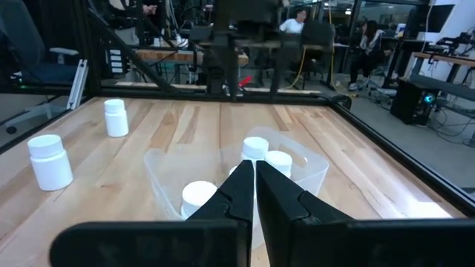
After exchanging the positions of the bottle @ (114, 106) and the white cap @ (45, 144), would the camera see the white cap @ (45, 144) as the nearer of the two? No.
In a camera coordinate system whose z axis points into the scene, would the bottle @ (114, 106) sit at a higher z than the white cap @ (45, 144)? Yes.
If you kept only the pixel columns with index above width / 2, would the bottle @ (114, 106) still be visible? No.
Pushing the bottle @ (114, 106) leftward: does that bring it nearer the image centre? No.
